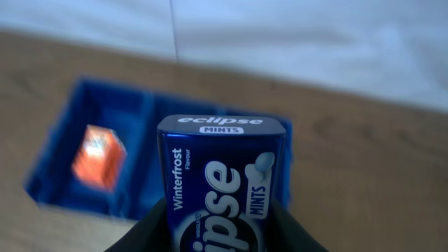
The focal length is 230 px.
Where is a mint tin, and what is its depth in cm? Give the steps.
Position in the image: (223, 183)
Endpoints: (164, 183), (276, 183)
Apparent size = 276 − 164 = 112 px
True size ≈ 3.4 cm
Depth = focal length × true size ÷ apparent size = 230 × 3.4 ÷ 112 = 7.0 cm
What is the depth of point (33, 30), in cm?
42.9
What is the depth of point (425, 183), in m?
0.396
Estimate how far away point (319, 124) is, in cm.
42.0
